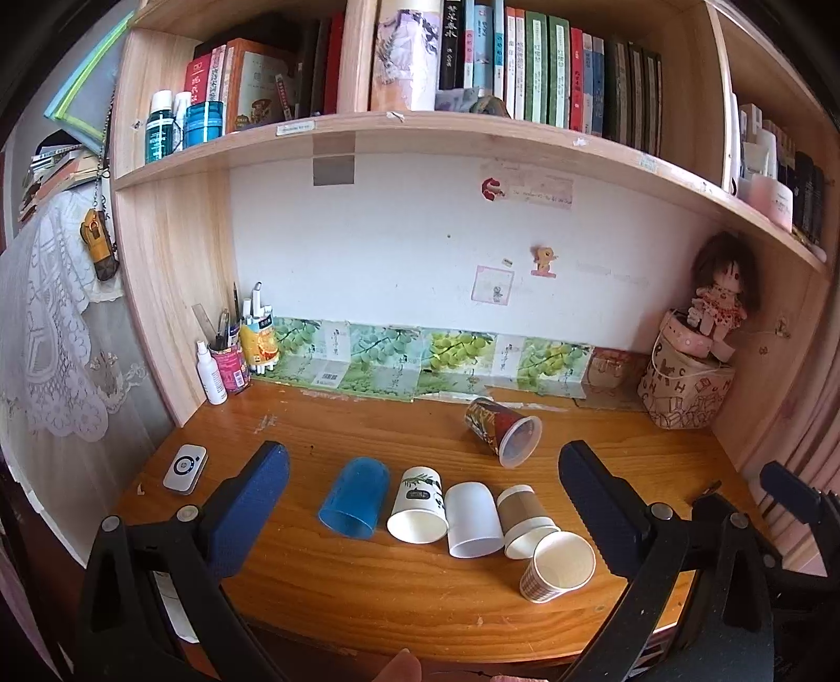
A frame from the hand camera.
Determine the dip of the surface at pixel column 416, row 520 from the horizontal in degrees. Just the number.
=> 84
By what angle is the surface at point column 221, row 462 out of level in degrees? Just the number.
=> 0
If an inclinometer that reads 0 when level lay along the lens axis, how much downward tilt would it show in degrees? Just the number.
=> 29
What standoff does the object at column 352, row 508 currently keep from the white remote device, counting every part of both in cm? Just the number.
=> 21
